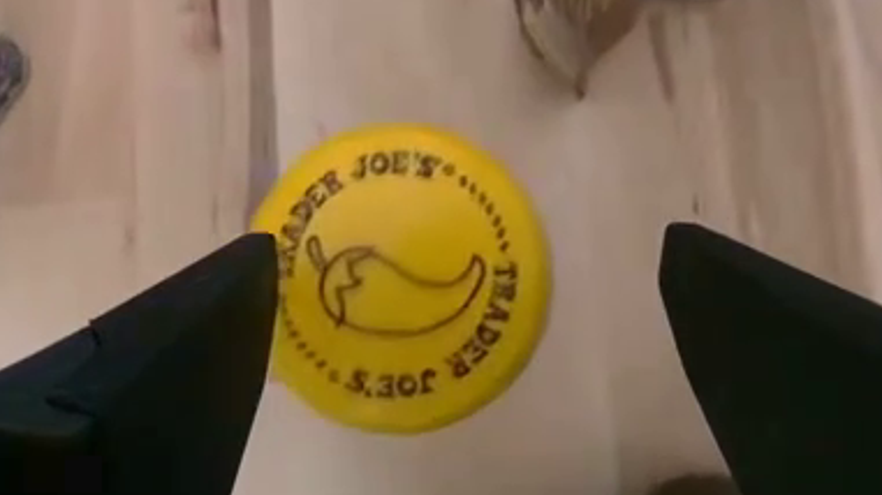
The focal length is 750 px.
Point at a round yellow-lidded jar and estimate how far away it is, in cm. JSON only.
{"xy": [399, 274], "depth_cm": 11.2}
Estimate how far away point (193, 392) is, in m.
0.078
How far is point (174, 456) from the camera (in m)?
0.075
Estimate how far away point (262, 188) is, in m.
0.225
